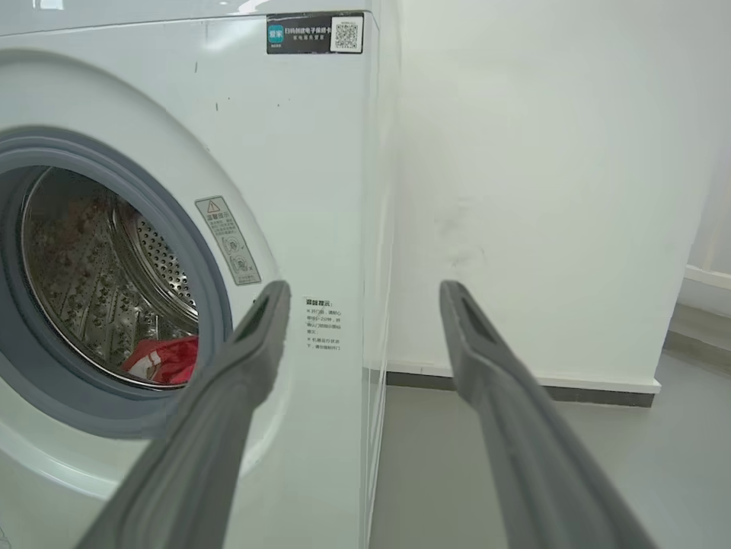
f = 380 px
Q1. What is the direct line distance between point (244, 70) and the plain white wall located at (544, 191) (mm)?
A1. ~745 mm

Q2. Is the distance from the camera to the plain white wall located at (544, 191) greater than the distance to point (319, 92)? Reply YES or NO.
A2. YES

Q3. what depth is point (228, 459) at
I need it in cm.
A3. I'd estimate 6.9 cm.

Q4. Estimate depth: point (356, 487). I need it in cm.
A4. Maybe 38.6 cm.

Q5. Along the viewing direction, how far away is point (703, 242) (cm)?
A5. Roughly 131.7 cm from the viewpoint.

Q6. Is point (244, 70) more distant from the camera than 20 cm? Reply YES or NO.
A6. YES

